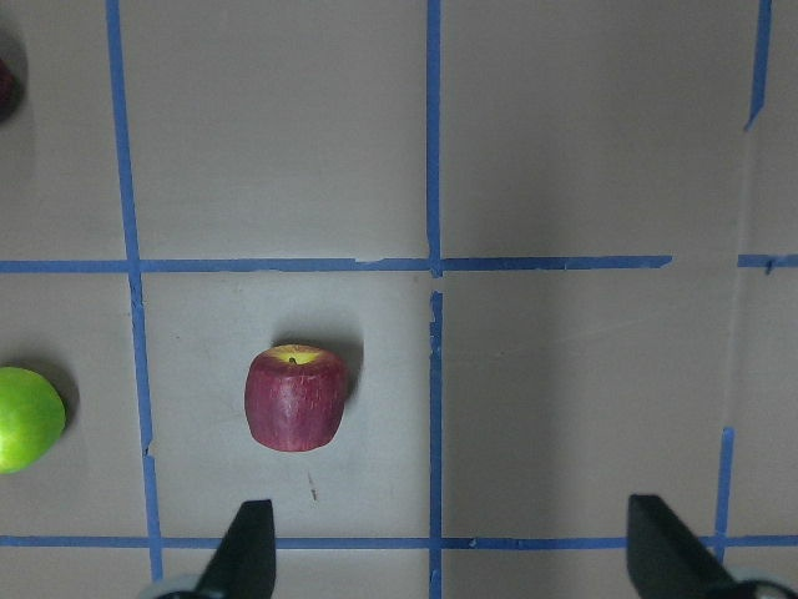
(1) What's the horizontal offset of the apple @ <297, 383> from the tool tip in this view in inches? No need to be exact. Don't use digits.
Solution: Left three inches.
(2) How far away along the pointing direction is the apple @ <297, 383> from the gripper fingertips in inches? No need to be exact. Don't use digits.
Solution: Nine inches.
